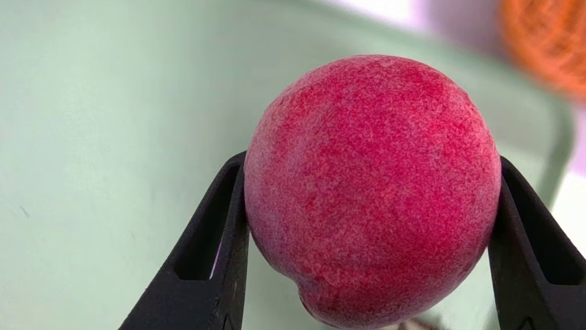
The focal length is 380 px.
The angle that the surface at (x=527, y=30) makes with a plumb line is 82°.
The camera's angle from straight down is 7°.
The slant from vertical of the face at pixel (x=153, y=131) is 90°.
